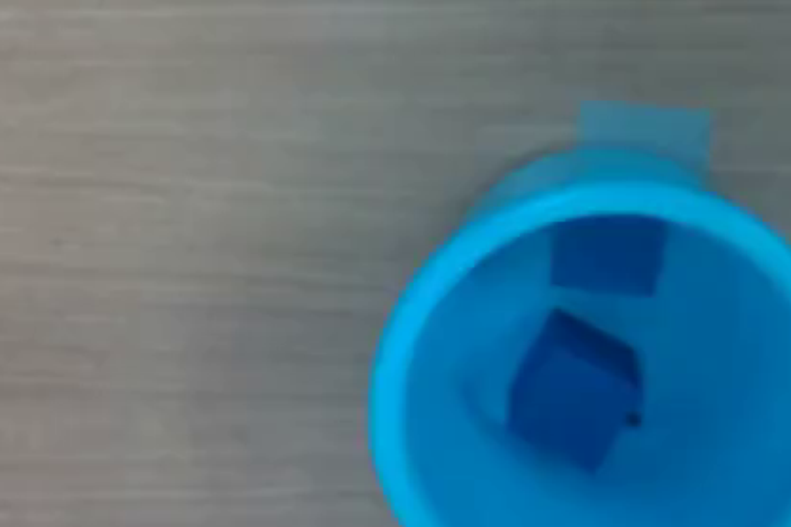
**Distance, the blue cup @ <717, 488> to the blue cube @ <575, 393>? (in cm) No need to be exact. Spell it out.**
Four centimetres.

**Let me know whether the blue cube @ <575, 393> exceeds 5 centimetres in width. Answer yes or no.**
No.

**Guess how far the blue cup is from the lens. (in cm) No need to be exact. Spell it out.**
Twenty-seven centimetres.

